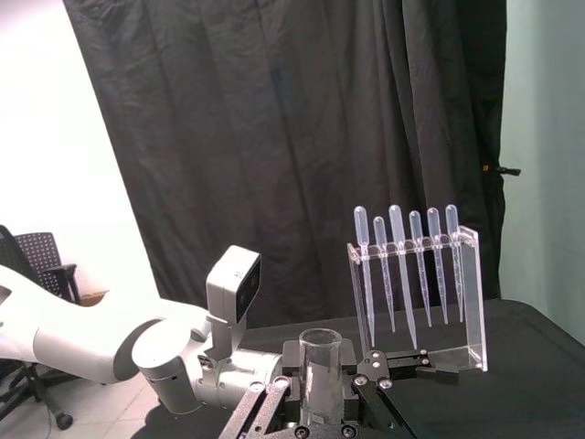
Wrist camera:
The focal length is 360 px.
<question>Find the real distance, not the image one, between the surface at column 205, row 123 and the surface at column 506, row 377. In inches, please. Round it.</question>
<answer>44 in</answer>
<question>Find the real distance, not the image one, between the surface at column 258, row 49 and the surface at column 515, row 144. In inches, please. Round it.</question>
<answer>34 in</answer>
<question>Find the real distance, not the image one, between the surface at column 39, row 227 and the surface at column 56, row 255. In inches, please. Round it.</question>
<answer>9 in</answer>
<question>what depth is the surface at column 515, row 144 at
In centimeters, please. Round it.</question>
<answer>112 cm</answer>
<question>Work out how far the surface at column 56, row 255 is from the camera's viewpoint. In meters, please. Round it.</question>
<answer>2.51 m</answer>
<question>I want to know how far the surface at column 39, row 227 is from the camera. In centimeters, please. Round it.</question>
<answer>251 cm</answer>
